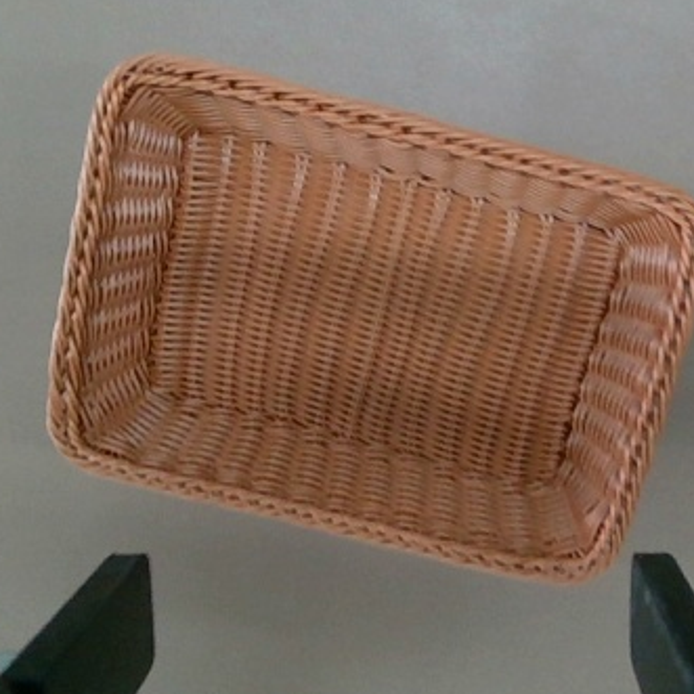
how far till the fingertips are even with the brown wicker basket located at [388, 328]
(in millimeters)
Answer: 348 millimeters
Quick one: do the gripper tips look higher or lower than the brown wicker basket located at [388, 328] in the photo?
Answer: lower
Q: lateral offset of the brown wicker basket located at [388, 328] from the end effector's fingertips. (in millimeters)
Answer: 25 millimeters to the left
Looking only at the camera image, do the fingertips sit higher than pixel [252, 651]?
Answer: yes
